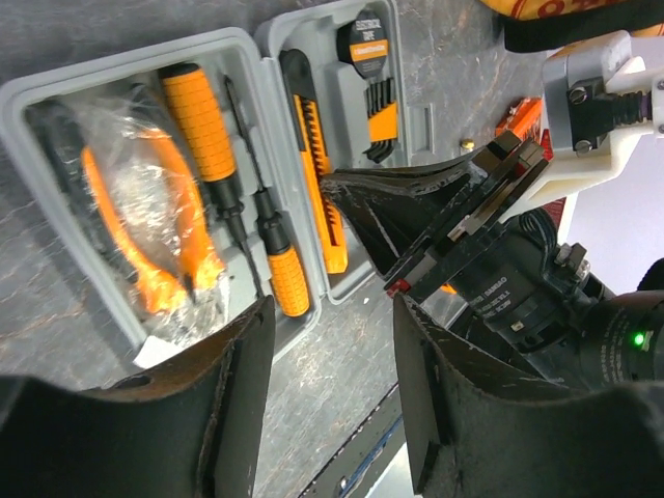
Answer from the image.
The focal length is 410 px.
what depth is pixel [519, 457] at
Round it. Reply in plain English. It's 0.05m away.
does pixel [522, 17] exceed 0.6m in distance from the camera no
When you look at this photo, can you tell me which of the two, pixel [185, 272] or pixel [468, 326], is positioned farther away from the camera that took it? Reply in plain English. Pixel [468, 326] is further away.
